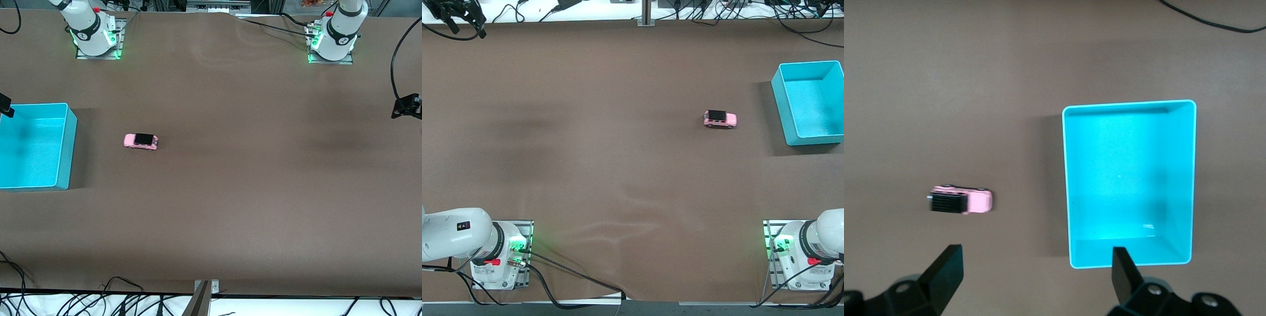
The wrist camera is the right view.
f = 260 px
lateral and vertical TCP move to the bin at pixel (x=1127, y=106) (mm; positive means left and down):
[-148, -122]
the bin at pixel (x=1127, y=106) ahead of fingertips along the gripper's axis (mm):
330
